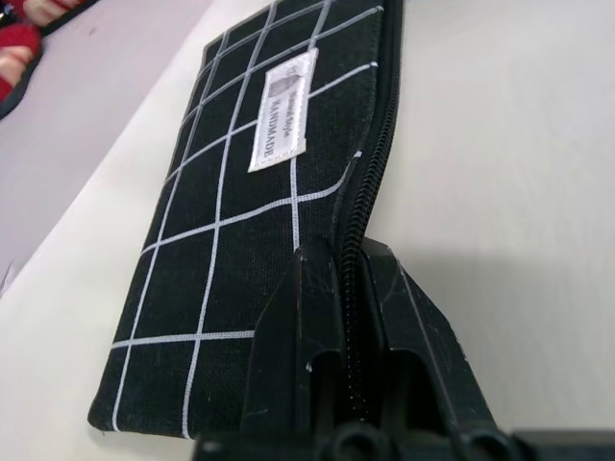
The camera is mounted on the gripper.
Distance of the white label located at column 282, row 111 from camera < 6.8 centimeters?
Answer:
No
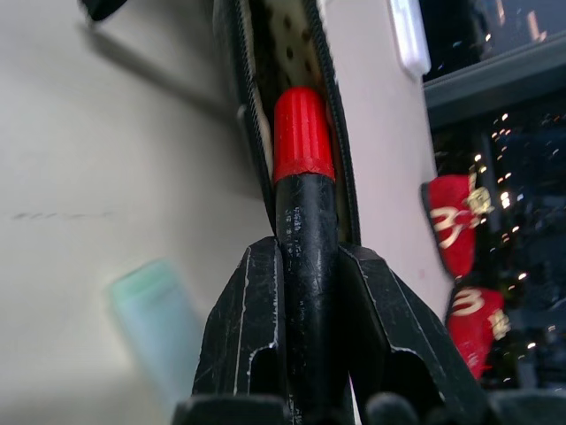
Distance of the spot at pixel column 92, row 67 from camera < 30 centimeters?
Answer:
Yes
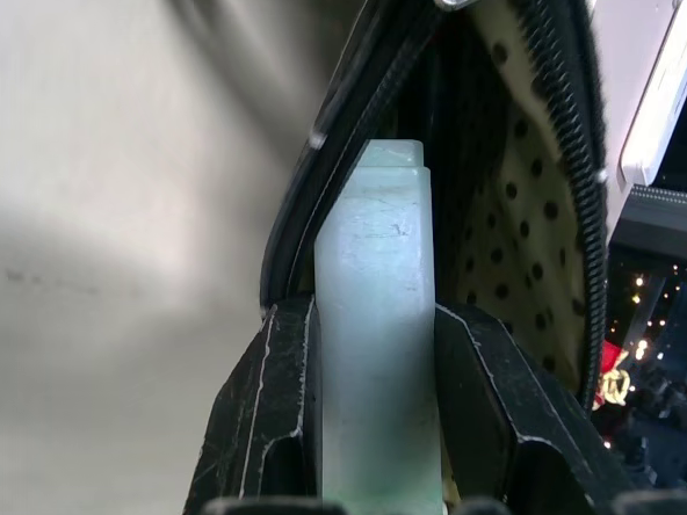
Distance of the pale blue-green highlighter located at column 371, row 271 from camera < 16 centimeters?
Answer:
Yes
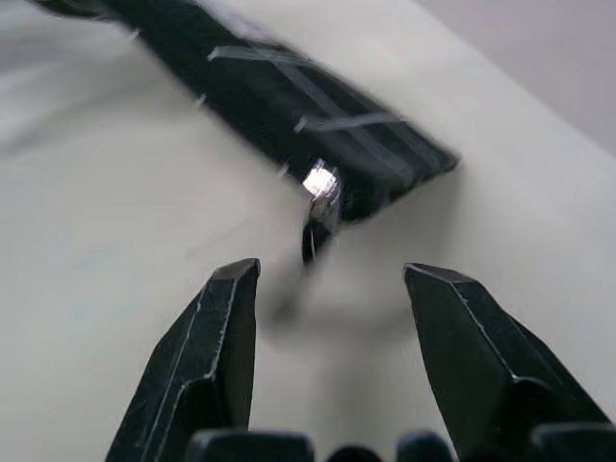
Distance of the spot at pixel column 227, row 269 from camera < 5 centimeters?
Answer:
No
